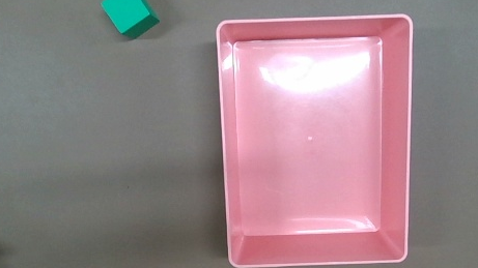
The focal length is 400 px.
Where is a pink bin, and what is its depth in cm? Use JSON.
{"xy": [316, 143], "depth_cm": 61.6}
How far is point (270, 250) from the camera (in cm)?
58.7
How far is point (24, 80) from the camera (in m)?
0.600
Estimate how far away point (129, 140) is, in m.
0.615
